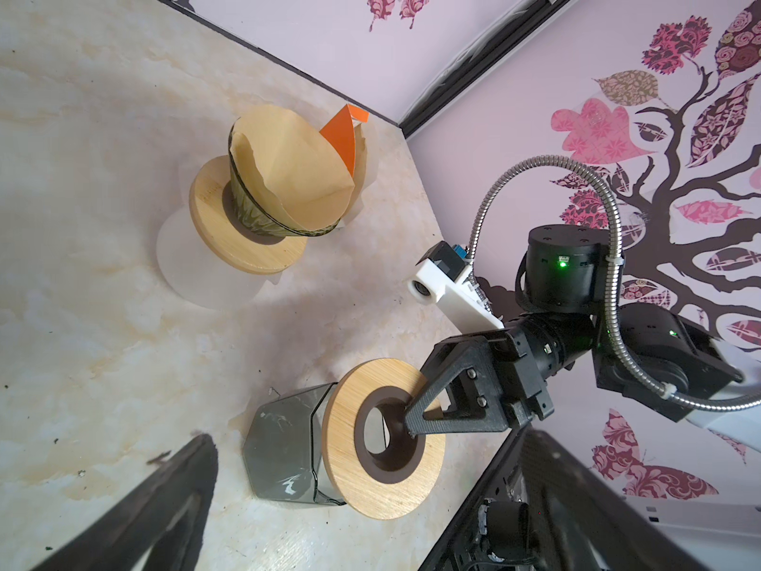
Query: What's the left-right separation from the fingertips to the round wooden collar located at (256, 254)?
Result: 8.4 cm to the left
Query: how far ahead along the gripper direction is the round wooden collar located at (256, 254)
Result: 16.8 cm
